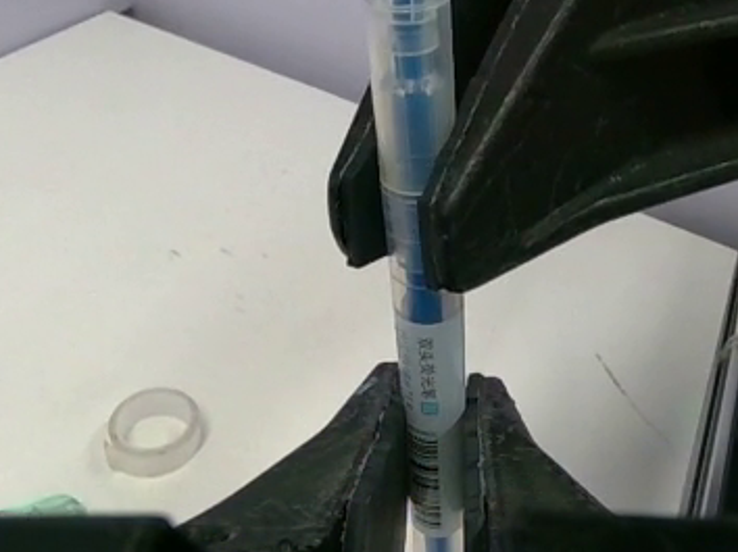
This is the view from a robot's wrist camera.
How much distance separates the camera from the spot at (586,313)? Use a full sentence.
The distance from the camera to the spot at (586,313) is 629 mm.
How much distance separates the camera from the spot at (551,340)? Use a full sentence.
The distance from the camera to the spot at (551,340) is 601 mm.
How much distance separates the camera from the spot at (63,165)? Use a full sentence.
The distance from the camera to the spot at (63,165) is 693 mm.
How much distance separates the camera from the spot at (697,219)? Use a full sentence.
The distance from the camera to the spot at (697,219) is 772 mm.
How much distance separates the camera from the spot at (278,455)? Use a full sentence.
The distance from the camera to the spot at (278,455) is 497 mm.
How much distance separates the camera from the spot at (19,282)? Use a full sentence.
The distance from the camera to the spot at (19,282) is 585 mm.
